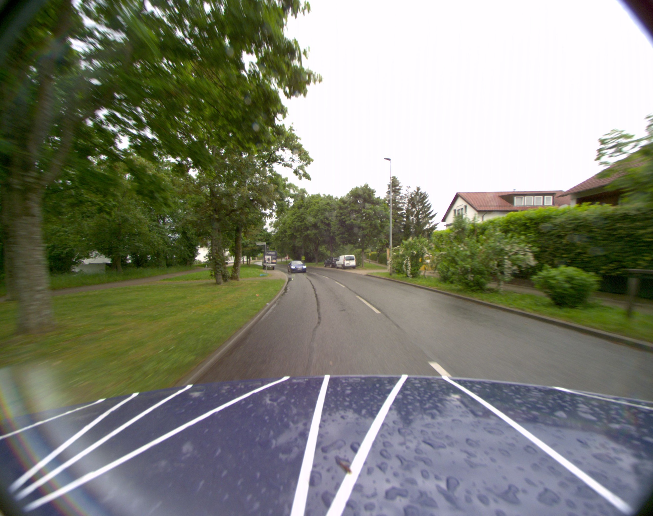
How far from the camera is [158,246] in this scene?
2482 cm

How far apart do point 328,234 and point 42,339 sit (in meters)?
36.9

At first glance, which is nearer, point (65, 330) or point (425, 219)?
point (65, 330)

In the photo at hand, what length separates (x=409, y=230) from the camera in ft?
140

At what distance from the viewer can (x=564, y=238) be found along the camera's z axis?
7.98m

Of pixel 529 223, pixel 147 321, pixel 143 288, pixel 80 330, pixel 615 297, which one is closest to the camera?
pixel 80 330

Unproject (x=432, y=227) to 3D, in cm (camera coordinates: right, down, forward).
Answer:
(1846, -586, 4044)

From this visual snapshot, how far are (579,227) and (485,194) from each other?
1196 inches

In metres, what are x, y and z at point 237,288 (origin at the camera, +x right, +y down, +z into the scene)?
(-4.76, 1.46, 12.12)

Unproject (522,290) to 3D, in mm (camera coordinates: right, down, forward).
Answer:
(8416, 1273, 9904)

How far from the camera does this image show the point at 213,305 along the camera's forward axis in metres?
7.57

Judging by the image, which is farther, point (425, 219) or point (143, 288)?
point (425, 219)

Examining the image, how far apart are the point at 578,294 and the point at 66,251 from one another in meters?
33.4

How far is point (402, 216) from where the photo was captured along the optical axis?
139 ft

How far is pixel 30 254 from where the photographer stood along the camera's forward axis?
145 inches

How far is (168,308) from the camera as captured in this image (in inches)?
287

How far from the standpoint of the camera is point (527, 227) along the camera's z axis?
31.5 feet

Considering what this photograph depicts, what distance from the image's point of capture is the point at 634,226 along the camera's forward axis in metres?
6.15

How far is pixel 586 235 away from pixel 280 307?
33.6 ft

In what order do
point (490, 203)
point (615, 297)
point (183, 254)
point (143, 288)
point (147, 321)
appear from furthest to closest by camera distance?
1. point (183, 254)
2. point (490, 203)
3. point (143, 288)
4. point (615, 297)
5. point (147, 321)

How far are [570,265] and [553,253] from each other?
30.7 inches

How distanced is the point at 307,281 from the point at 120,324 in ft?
39.1

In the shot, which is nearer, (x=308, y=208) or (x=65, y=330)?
(x=65, y=330)
